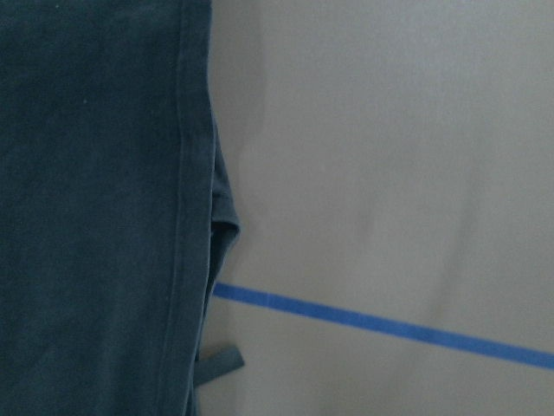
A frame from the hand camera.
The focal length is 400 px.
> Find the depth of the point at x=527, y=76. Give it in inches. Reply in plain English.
Seen from the camera, the point at x=527, y=76 lies at a depth of 9.2 in.
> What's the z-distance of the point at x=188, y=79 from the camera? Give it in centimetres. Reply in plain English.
From the viewpoint of this photo, the point at x=188, y=79 is 24.3 cm away.
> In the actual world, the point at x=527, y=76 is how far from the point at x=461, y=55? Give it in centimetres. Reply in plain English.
The distance from the point at x=527, y=76 to the point at x=461, y=55 is 4.0 cm.
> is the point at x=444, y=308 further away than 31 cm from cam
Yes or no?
No.
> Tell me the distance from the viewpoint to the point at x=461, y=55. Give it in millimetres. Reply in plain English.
The depth of the point at x=461, y=55 is 237 mm.
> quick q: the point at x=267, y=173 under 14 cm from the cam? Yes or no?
No.
